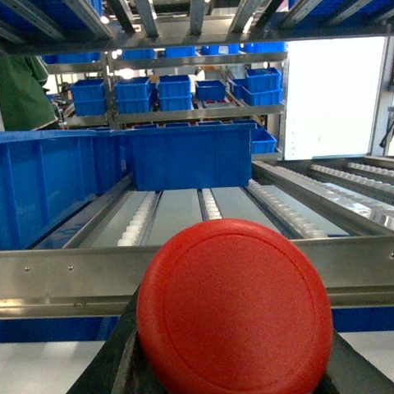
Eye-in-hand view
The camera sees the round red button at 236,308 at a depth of 2.5 in.
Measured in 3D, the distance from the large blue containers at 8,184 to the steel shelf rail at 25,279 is 4.9 in.
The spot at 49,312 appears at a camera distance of 16.8 in.
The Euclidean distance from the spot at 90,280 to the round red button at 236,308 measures 15.3 in.
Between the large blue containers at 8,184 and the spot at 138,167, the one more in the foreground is the large blue containers at 8,184.
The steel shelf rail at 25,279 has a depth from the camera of 16.1 in.
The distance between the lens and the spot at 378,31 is 40.7 in.
